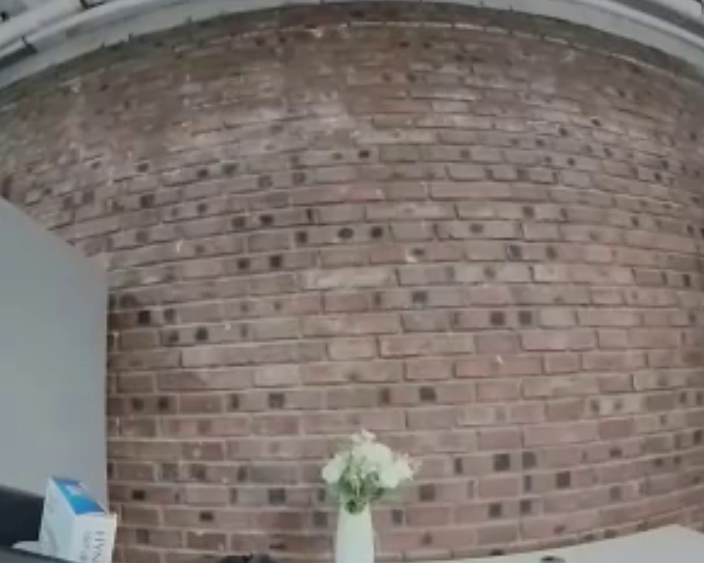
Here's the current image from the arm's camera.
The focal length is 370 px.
How far from the camera would you say the surface at (x=467, y=559) is in cm? Leave out the unit.

72.3

Depth difference? the surface at (x=137, y=93) vs. the surface at (x=122, y=377). I need it in cm. Leave out the unit.

33.6

Report the depth value at the surface at (x=120, y=316). I need it in cm. Leave out the unit.

85.5

Give the depth of the surface at (x=219, y=464) relative to the camera. I need it in cm. Leave out the unit.

74.8

how far away is the surface at (x=377, y=513) from the camera in this shot
I need it in cm. Leave out the unit.

74.8

